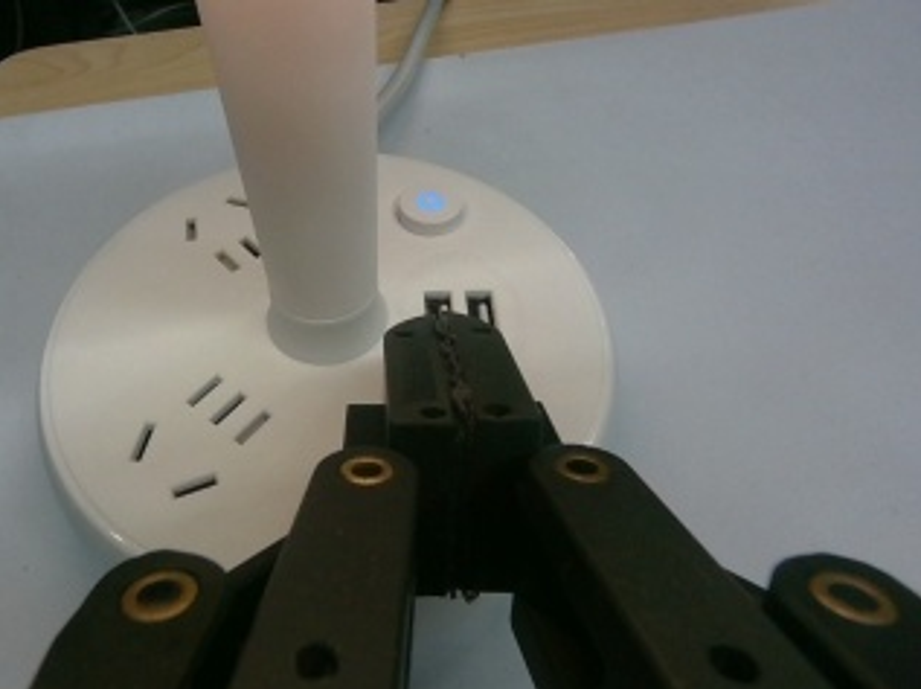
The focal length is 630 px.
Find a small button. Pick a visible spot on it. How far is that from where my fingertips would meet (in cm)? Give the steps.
Where the fingertips would meet: pixel (431, 391), depth ≈ 11.4 cm
Small button: pixel (431, 204), depth ≈ 14.8 cm
Forward = object depth - fingertip depth = 14.8 - 11.4 = 3.4 cm
Right of the fingertips ≈ 0.3 cm
Down from the fingertips ≈ -4.1 cm
Straight-line distance = √(forward² + right² + down²) = √(3.4² + 0.3² + (-4.1)²) = 5.3 cm
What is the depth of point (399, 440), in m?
0.08
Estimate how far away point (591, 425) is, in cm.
11.6
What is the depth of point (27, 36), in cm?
119.1
